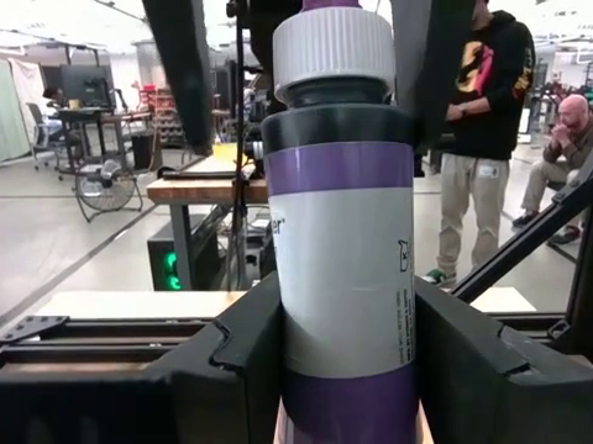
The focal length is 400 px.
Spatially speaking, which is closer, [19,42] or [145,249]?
[145,249]

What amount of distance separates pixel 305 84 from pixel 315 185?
2.1cm

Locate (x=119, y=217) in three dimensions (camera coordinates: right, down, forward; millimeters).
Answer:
(-1776, -42, 4106)

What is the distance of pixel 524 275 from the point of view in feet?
8.46

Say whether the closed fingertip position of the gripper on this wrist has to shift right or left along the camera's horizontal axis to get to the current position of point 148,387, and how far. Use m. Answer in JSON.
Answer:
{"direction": "left", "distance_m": 0.029}

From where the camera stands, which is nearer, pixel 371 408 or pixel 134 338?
pixel 371 408

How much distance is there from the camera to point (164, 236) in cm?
208.4

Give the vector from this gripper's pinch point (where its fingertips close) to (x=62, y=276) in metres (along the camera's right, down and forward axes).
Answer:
(-1.647, 0.365, 2.750)

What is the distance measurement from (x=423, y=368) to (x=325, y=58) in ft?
0.22

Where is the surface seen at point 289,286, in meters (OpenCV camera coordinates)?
(-0.001, 0.013, 0.079)

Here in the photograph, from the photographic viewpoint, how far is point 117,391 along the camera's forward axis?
0.04m

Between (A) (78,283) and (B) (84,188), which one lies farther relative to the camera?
(B) (84,188)

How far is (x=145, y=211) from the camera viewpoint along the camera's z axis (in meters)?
4.26

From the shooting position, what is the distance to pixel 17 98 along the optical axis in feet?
17.30

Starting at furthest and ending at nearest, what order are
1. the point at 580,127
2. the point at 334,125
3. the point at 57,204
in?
1. the point at 57,204
2. the point at 580,127
3. the point at 334,125

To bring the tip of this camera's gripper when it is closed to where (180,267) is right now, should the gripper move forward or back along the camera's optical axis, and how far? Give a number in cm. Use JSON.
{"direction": "forward", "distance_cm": 162.8}

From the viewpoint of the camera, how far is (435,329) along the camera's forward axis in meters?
0.08

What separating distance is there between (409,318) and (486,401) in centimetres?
2.2

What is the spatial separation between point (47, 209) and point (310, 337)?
5.08 meters

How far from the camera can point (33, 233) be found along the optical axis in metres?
3.69

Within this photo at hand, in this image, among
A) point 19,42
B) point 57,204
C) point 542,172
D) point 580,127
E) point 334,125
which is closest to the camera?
point 334,125

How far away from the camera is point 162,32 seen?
0.287ft

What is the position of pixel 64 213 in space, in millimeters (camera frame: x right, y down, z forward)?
(-2374, -81, 4211)

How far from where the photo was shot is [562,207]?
0.43 meters

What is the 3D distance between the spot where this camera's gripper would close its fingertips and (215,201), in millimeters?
1515

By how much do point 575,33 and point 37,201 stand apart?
633.4cm
